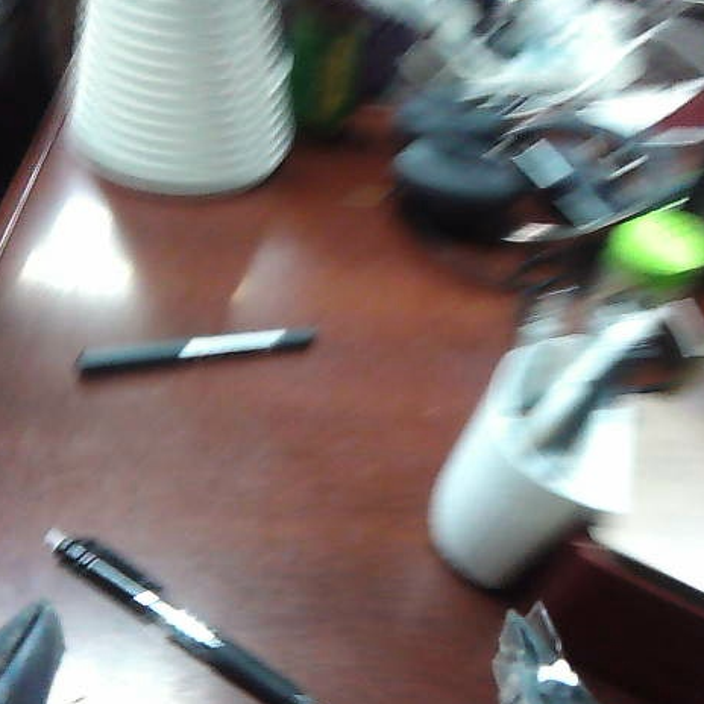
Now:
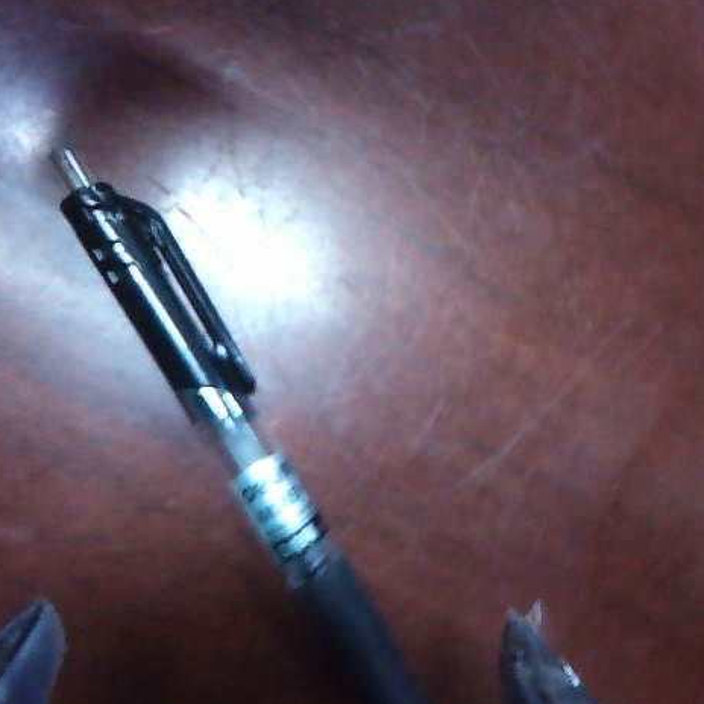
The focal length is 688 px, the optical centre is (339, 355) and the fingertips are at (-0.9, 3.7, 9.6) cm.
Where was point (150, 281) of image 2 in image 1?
[99, 566]
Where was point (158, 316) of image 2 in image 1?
[107, 578]
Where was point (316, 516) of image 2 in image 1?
[211, 627]
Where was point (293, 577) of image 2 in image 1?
[206, 653]
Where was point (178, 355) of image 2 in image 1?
[122, 586]
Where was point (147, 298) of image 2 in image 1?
[100, 574]
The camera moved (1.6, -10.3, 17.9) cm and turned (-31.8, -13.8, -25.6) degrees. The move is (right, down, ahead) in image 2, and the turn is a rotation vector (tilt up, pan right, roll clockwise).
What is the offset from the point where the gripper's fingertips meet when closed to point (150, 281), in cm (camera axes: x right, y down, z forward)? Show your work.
In image 1: (99, 566)
Lens distortion: small
Without the rotation = (99, 566) rotated by (31.8, 13.8, 25.6) degrees = (290, 99)
Parallax in y = 99 - 281 = -182 px
Pixels from centre = 99 - 355 = -256 px
Depth = (focal length · move down - pixels from centre · move ahead) / parallax = (688 · (-10.3) - (-256) · 17.9) / (-182) = (-7086.4 - (-4582.4)) / (-182) = -2504 / (-182) = 13.8 cm
Right of the camera = (x - centre x) · depth / focal length = (150 - 339) · 13.8 / 688 = -3.8 cm
Down from the camera = (y - centre y) · depth / focal length = (281 - 355) · 13.8 / 688 = -1.5 cm
From the fingertips = (right, down, depth) - fingertips = (-3.8, -1.5, 13.8) - (-0.9, 3.7, 9.6) = (-2.9, -5.2, 4.2) cm
If I closed now, would that point be between the fingertips? no
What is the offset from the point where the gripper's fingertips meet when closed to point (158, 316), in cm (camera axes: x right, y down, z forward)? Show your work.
In image 1: (107, 578)
Lens distortion: small
Without the rotation = (107, 578) rotated by (31.8, 13.8, 25.6) degrees = (293, 113)
Parallax in y = 113 - 316 = -203 px
Pixels from centre = 113 - 355 = -242 px
Depth = (focal length · move down - pixels from centre · move ahead) / parallax = (688 · (-10.3) - (-242) · 17.9) / (-203) = (-7086.4 - (-4331.8)) / (-203) = -2754.6 / (-203) = 13.6 cm
Right of the camera = (x - centre x) · depth / focal length = (158 - 339) · 13.6 / 688 = -3.6 cm
Down from the camera = (y - centre y) · depth / focal length = (316 - 355) · 13.6 / 688 = -0.8 cm
From the fingertips = (right, down, depth) - fingertips = (-3.6, -0.8, 13.6) - (-0.9, 3.7, 9.6) = (-2.7, -4.5, 4.0) cm
If I closed now, would that point be between the fingertips? no
